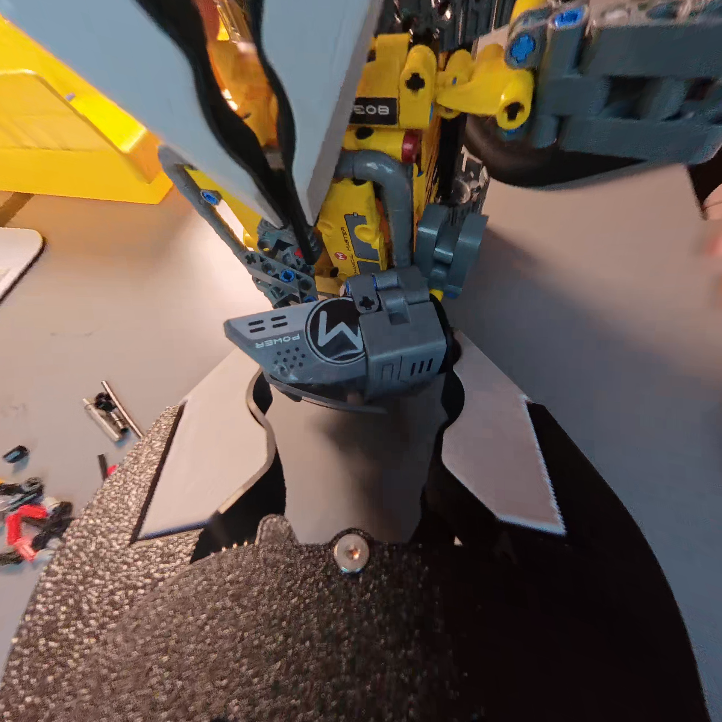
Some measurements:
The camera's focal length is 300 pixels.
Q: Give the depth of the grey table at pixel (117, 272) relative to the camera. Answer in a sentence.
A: It's 24.9 cm away.
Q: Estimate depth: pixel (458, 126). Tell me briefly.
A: Estimated at 11.7 cm.
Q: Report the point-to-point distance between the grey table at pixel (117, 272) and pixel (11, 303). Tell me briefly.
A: Around 8.9 cm, point to point.
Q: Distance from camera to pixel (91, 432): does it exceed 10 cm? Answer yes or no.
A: Yes.
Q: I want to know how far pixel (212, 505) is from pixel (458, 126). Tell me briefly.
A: approx 14.9 cm
